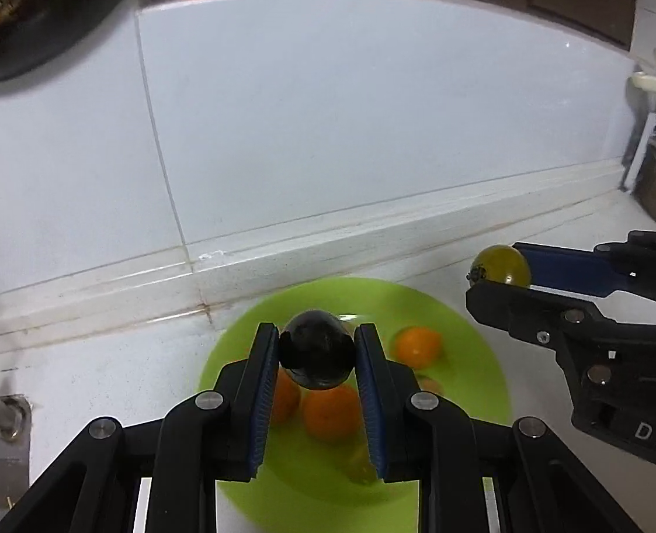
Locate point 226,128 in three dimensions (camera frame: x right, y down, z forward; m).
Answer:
(-0.069, -0.093, 0.223)

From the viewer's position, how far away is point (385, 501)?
7.21 inches

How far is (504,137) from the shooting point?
1.065 ft

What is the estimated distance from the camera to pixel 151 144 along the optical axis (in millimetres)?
208

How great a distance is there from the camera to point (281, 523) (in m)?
0.165

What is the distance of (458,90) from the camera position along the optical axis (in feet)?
0.880

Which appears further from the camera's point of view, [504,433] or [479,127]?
[479,127]

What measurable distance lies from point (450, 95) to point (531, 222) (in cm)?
22.7

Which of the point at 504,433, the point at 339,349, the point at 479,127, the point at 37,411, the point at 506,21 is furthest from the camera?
the point at 479,127

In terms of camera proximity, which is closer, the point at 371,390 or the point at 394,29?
the point at 371,390

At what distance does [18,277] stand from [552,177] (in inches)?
23.60

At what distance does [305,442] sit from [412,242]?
21.8 centimetres

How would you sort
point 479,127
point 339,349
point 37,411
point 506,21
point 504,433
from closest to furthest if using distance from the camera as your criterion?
point 504,433 → point 339,349 → point 37,411 → point 506,21 → point 479,127

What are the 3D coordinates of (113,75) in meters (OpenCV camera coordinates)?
(-0.131, -0.115, 0.167)

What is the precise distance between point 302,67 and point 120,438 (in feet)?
0.754

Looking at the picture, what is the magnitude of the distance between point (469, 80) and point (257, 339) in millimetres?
281

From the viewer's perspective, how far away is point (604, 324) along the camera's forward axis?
8.2 cm

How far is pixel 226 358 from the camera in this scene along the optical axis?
24.6 centimetres

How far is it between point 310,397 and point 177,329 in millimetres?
143

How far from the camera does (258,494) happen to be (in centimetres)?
17.9

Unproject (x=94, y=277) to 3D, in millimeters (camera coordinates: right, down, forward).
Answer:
(-194, 12, 253)

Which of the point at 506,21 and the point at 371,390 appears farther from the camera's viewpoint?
the point at 506,21

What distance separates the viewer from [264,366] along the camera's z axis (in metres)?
0.096
